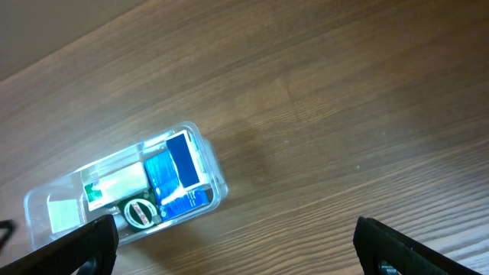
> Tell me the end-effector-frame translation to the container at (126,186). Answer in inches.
It's 8.1 in left, 7.5 in down and 11.3 in forward.
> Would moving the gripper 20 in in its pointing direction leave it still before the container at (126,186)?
no
